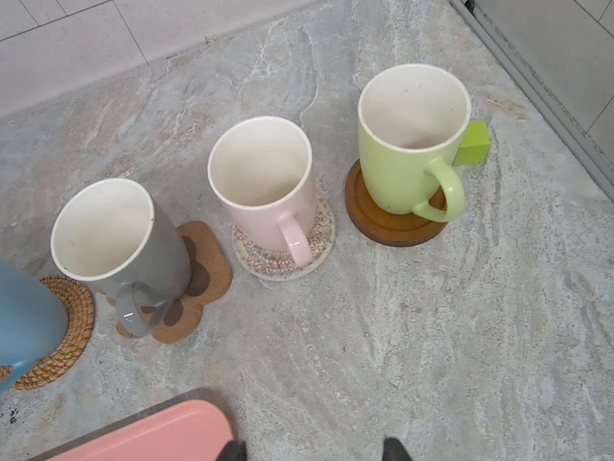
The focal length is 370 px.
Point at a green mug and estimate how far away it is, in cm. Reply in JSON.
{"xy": [414, 136], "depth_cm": 34.2}
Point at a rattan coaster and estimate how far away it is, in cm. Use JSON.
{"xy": [81, 328], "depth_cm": 36.3}
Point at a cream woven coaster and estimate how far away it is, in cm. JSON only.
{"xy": [273, 264], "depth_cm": 36.2}
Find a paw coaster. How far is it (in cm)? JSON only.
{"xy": [204, 272], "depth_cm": 36.7}
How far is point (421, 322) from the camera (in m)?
0.326
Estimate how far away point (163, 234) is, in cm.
28.7
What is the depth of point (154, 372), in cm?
34.1
